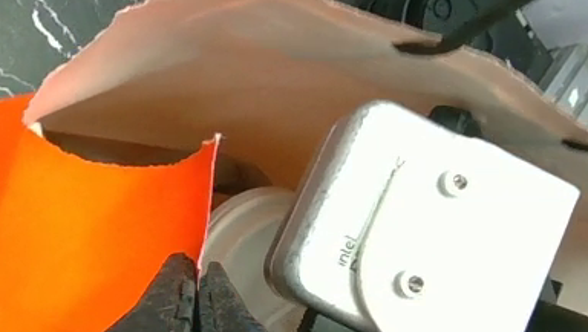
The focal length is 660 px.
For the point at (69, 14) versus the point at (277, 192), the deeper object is the point at (69, 14).
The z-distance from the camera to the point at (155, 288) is twelve centimetres.
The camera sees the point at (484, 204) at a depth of twelve centimetres.
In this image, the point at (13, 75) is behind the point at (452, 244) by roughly twenty-five centimetres.
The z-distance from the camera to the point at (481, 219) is twelve centimetres.
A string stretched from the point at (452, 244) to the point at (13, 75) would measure thirty-two centimetres.
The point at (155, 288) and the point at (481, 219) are six centimetres apart.
